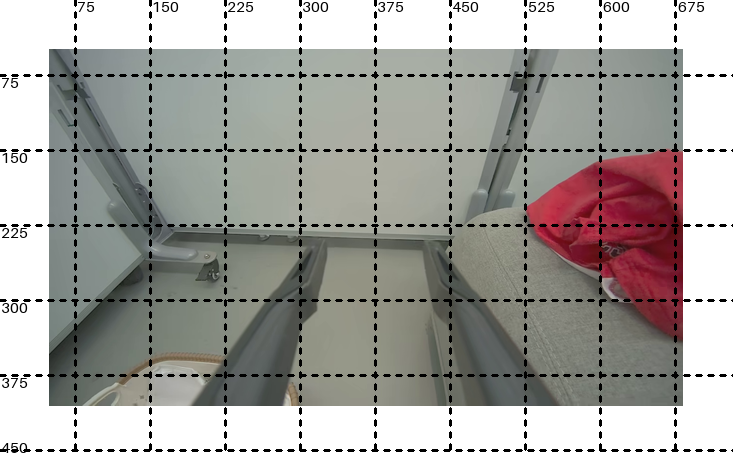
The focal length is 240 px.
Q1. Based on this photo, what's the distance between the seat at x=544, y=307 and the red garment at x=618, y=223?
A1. 10.1cm.

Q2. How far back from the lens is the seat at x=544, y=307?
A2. 23.5cm.

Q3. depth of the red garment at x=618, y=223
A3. 20.9cm.

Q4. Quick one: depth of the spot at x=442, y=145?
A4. 57.2cm.

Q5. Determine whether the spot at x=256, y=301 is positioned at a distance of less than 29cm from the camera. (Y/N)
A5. N.

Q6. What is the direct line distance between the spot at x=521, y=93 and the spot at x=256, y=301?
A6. 79.7cm.

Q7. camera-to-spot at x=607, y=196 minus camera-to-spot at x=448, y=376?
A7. -12.5cm.

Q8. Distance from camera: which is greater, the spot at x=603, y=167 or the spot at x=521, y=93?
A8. The spot at x=521, y=93.

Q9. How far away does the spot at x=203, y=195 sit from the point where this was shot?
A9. 69.9cm.

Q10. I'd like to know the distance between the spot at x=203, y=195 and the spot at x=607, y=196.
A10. 85.3cm.

